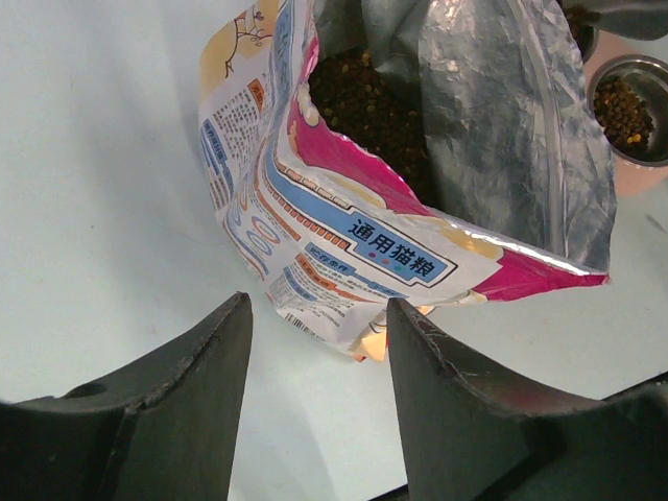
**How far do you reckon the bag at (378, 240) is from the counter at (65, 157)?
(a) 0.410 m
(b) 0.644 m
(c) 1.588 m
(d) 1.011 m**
a

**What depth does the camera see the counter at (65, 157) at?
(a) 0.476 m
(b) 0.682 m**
a

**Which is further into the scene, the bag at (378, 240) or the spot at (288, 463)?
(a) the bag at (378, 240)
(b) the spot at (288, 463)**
b

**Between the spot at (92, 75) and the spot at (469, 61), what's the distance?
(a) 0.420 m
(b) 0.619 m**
a

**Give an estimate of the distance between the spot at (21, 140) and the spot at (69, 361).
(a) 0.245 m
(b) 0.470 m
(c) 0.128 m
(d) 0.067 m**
a

